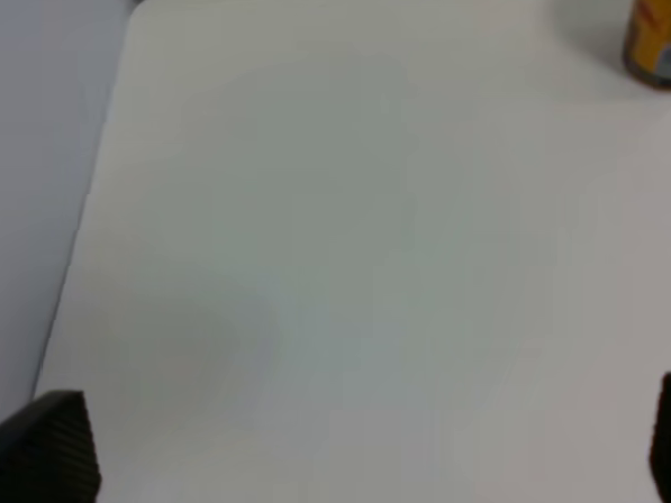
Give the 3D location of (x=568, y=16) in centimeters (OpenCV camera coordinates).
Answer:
(16.9, -17.1, 50.1)

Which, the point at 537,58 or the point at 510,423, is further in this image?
the point at 537,58

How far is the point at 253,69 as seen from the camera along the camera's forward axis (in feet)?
1.734

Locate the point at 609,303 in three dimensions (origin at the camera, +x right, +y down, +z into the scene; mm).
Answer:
(160, 31, 405)

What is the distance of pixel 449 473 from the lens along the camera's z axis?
1.233 ft

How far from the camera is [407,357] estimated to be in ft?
1.339

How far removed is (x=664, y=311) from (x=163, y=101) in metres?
0.378

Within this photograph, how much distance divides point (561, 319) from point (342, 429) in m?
0.143

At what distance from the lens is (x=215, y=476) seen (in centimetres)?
39.3

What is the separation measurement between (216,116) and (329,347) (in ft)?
0.676

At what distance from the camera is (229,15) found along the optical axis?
557 millimetres

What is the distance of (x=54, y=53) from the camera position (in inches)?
18.39

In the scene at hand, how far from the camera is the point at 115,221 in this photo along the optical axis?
48.4 cm

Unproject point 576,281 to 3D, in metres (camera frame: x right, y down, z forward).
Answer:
(0.144, 0.018, 0.414)

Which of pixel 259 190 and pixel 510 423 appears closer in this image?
pixel 510 423

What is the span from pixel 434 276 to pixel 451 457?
109 mm

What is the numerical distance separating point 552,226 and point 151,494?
0.289m

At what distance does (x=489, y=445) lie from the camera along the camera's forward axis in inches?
14.95

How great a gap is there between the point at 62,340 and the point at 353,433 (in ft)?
0.655

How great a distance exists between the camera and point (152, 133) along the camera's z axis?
51.5 cm
